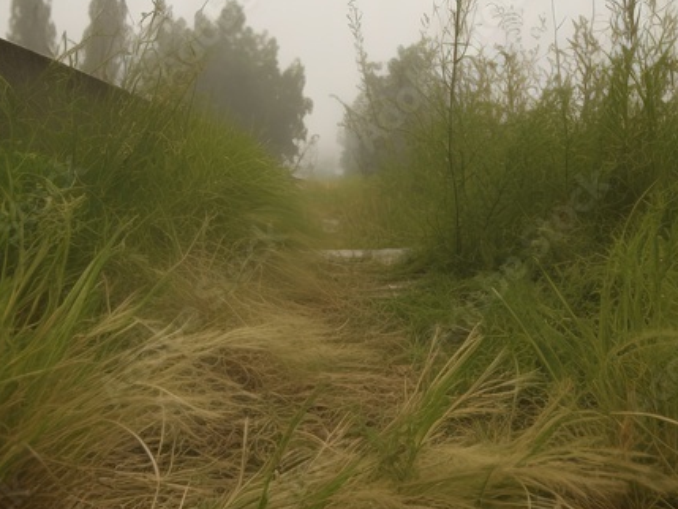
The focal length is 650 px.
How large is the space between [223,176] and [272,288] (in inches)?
37.3

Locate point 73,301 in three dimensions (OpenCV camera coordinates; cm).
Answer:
(-50, 9, 122)

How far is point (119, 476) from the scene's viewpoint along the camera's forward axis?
4.06 feet

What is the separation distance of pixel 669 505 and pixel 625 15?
1811 millimetres

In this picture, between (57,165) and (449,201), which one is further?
(449,201)

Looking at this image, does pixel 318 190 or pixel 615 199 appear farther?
pixel 318 190

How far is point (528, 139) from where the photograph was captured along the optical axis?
277cm

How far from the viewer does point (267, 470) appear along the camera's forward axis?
117 centimetres

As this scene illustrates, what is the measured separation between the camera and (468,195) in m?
2.87

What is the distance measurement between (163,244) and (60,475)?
5.10 ft

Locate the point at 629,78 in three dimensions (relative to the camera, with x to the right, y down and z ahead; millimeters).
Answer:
(1052, -637, 2343)

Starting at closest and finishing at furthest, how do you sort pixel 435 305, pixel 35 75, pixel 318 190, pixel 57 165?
pixel 57 165 < pixel 435 305 < pixel 35 75 < pixel 318 190

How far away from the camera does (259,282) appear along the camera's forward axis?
9.11 ft

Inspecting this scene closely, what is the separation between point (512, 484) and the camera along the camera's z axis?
43.4 inches

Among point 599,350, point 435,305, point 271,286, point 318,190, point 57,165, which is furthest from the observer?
point 318,190

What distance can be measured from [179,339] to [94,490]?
47 cm

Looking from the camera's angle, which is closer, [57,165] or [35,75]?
[57,165]

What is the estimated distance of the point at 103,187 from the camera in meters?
2.24

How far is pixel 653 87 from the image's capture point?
2271 millimetres

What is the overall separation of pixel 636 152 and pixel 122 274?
5.94 ft

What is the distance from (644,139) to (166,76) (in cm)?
202

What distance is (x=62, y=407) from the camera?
105 centimetres

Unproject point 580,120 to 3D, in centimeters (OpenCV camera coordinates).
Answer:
(97, -53, 259)
